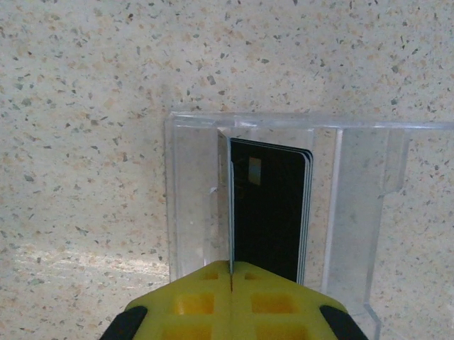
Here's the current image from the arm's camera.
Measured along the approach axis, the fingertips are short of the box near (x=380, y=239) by 0.07 m.
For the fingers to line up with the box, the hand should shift 0.09 m to the right.
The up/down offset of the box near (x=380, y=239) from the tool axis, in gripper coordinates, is 0.04 m down.
